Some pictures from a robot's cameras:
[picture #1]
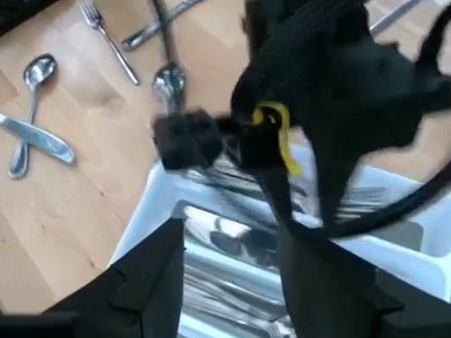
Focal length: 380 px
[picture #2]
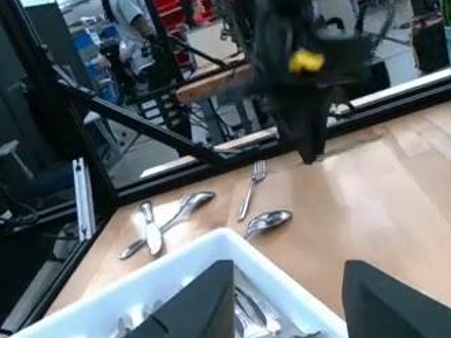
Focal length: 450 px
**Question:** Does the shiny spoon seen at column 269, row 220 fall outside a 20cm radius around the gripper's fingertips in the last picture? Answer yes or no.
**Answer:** yes

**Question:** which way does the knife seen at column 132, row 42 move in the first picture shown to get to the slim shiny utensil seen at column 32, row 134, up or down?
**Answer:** down

